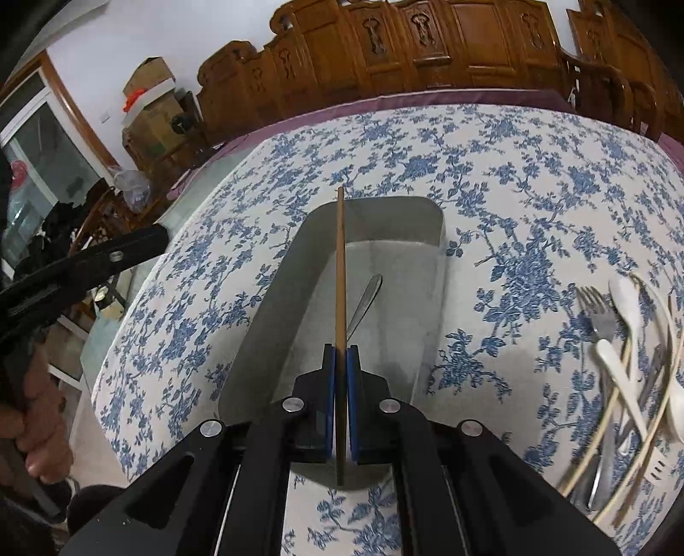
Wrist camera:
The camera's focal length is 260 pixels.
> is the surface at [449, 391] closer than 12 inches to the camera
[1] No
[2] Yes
2
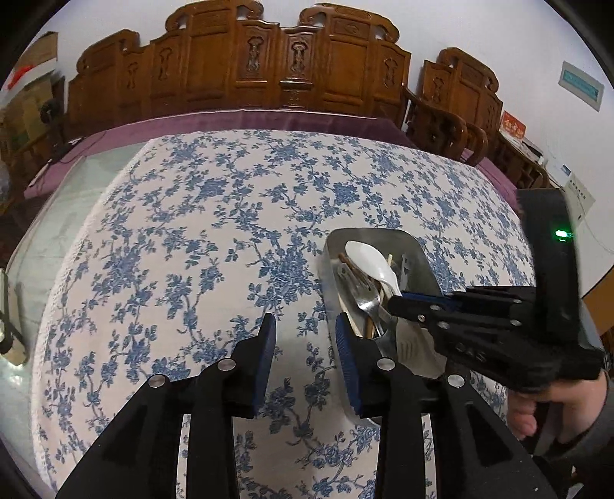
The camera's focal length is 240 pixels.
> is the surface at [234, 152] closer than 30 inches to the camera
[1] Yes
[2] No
1
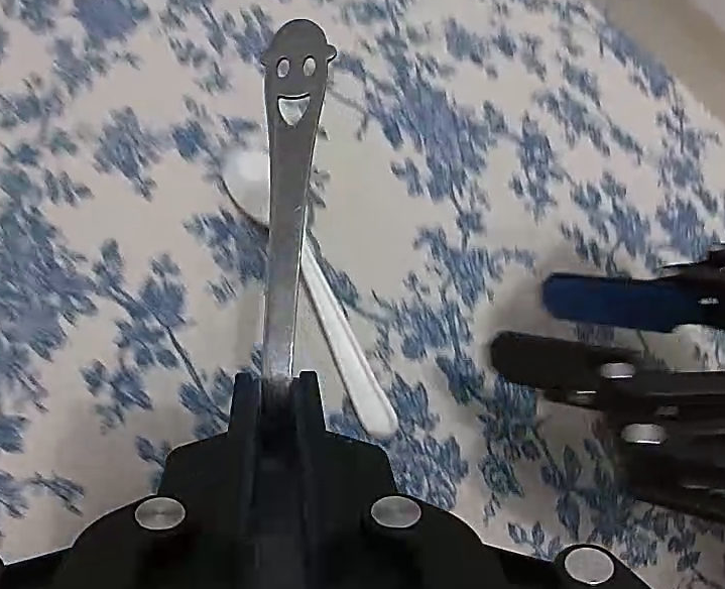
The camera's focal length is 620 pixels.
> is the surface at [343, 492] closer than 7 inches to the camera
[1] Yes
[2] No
1
